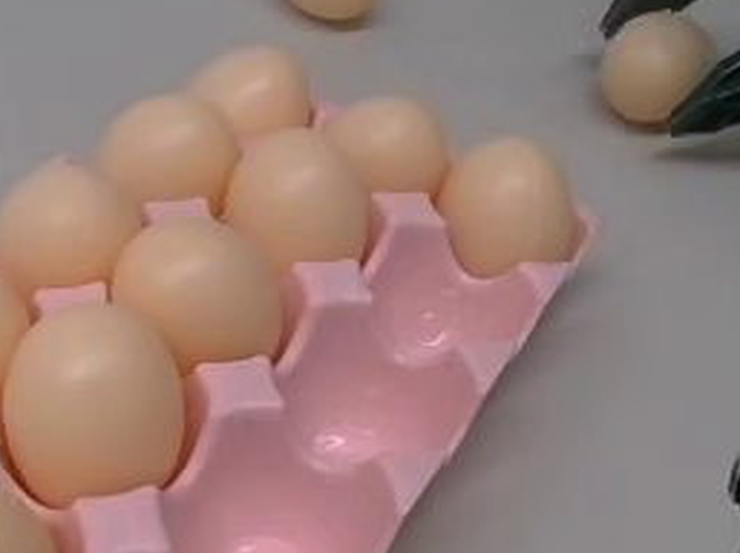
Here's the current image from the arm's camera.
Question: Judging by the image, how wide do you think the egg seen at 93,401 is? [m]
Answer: 0.037 metres

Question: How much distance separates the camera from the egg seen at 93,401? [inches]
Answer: 9.1 inches

